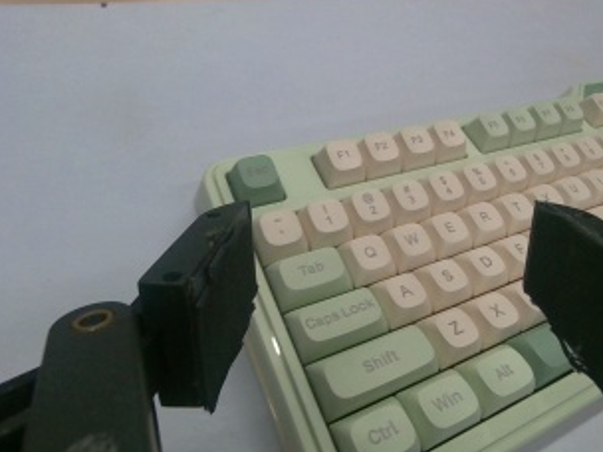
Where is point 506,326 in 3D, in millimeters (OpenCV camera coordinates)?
(72, 35, 144)

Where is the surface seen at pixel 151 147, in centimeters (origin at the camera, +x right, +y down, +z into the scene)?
(-7.6, -4.0, 23.0)

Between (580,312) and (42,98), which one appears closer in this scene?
(580,312)

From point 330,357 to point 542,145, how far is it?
165mm

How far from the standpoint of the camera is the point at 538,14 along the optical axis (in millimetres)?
397

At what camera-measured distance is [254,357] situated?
0.15 m

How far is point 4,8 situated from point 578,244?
35.6 cm

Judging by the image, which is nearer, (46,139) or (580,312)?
(580,312)

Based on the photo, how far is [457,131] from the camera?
19.9 centimetres

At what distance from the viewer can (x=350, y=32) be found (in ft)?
1.08

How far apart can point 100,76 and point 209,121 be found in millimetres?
73

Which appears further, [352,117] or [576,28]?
[576,28]

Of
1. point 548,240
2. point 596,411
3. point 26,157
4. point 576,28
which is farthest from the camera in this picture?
point 576,28

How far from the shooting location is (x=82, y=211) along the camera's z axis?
0.20 meters

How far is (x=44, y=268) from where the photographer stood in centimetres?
18.1

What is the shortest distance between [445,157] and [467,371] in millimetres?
101

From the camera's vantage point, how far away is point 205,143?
9.24 inches

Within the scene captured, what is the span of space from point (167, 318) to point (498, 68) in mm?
336

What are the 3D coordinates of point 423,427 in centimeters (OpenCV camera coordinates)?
(3.6, 5.9, 12.2)

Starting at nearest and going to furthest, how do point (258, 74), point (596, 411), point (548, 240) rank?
point (548, 240) < point (596, 411) < point (258, 74)

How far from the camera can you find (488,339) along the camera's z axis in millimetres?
143

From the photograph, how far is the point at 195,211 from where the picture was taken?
20.5 centimetres

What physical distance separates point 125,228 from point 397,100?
0.602 ft
